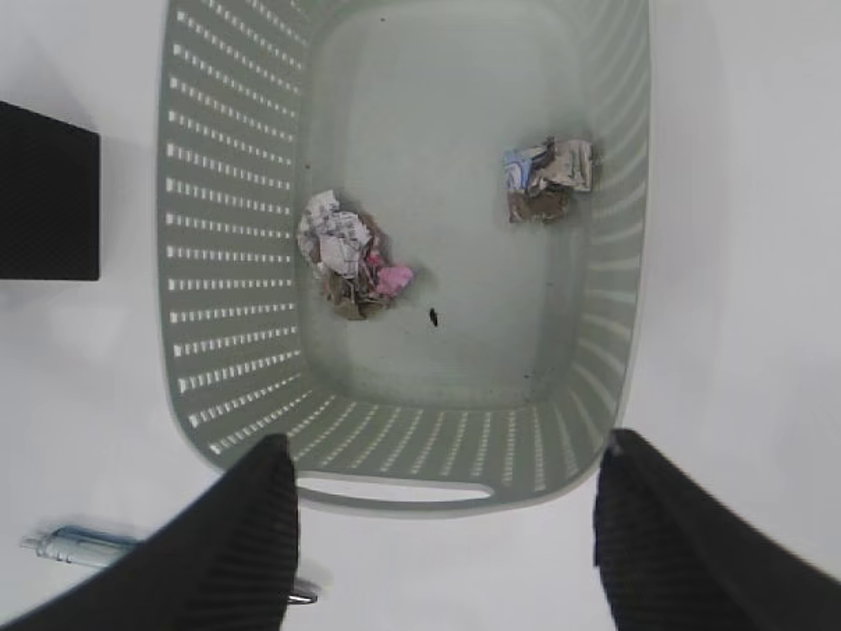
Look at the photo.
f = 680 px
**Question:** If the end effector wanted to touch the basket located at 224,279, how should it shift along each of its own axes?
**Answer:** 81mm to the left, 25mm down, 146mm forward

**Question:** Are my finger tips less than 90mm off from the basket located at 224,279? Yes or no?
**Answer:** No

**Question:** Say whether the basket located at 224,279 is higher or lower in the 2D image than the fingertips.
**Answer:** Higher

